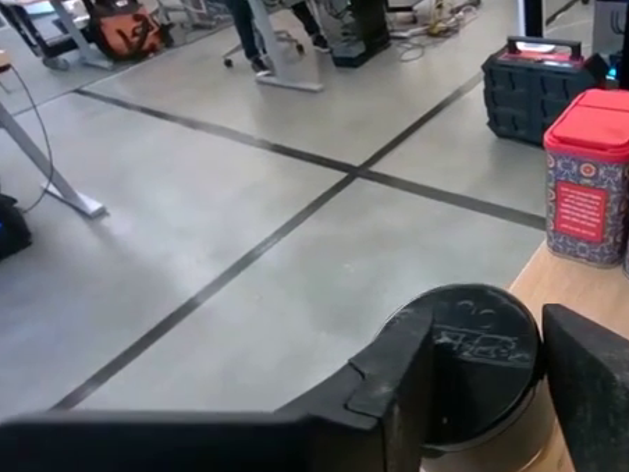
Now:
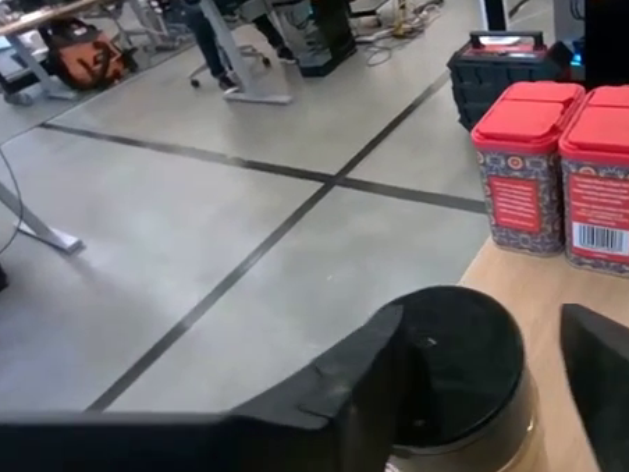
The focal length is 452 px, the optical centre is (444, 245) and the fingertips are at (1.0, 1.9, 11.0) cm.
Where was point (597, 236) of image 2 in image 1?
out of view
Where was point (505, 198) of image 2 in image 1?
[570, 205]
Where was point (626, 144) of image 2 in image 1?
out of view
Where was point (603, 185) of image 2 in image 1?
out of view
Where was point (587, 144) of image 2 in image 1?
out of view
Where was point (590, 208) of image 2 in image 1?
out of view
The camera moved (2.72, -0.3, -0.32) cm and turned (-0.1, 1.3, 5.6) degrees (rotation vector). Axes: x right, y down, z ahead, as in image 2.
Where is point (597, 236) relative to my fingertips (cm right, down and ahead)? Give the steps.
Same point in image 1: out of view, so can't triangulate
Depth by eye ≈ 24.2 cm
Right of the camera = (x − centre x) × depth / focal length = (597 − 444) × 24.2 / 452 = 8.2 cm
Down from the camera = (y − centre y) × depth / focal length = (236 − 245) × 24.2 / 452 = -0.5 cm
Offset = (right, down, depth) − fingertips = (8.2, -0.5, 24.2) − (1.0, 1.9, 11.0) = (7.2, -2.4, 13.2) cm
Between the fingers? no
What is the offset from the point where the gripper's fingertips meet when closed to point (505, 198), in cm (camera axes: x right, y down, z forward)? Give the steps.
Same point in image 1: (570, 205)
Lens distortion: small
Corrected for the turn = (570, 205) rotated by (0.1, -1.3, -5.6) degrees = (555, 193)
Disparity in x = 555 − 505 = 50 px
Pixels from centre = 555 − 444 = 111 px
Depth = (focal length × move right − pixels from centre × move ahead) / disparity = (452 × 2.72 − 111 × (-0.32)) / 50 = (1229.44 − (-35.52)) / 50 = 1264.96 / 50 = 25.3 cm
Right of the camera = (x − centre x) × depth / focal length = (505 − 444) × 25.3 / 452 = 3.4 cm
Down from the camera = (y − centre y) × depth / focal length = (198 − 245) × 25.3 / 452 = -2.6 cm
Offset = (right, down, depth) − fingertips = (3.4, -2.6, 25.3) − (1.0, 1.9, 11.0) = (2.4, -4.5, 14.3) cm
Between the fingers? no
